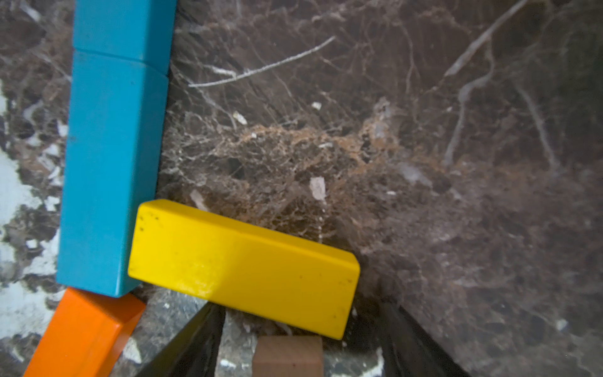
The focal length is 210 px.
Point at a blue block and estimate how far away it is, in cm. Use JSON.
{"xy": [118, 89], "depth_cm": 8.0}
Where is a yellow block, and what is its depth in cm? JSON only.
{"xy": [279, 276], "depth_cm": 8.1}
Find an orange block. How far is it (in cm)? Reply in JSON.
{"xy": [93, 322], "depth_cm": 9.0}
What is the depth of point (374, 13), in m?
0.09
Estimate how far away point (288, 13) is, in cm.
8.9
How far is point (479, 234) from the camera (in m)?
0.09
